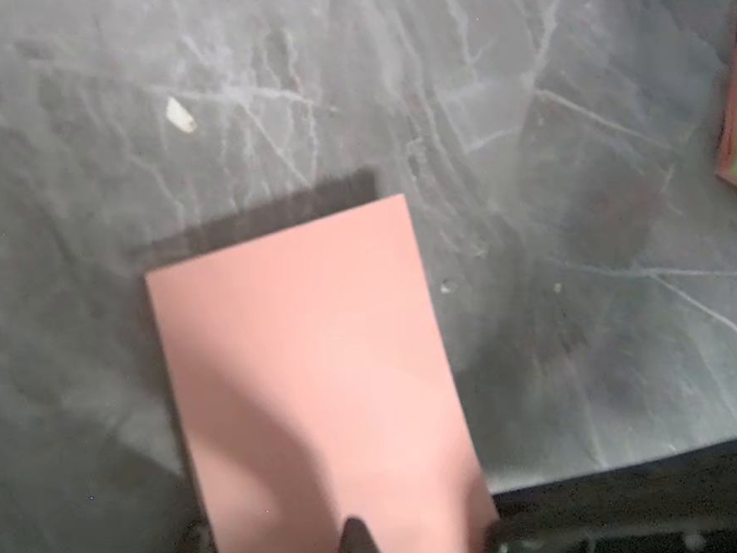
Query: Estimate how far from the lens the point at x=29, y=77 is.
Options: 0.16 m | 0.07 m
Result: 0.07 m
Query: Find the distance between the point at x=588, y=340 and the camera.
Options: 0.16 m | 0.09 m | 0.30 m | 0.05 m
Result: 0.16 m
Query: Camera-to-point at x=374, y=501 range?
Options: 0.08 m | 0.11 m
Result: 0.11 m
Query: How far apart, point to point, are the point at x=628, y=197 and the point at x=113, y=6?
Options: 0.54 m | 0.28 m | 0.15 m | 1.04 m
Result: 0.15 m
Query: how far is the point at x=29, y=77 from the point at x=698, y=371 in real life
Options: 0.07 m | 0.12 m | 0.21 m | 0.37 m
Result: 0.21 m
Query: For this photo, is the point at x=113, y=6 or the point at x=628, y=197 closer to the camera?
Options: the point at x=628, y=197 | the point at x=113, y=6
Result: the point at x=113, y=6
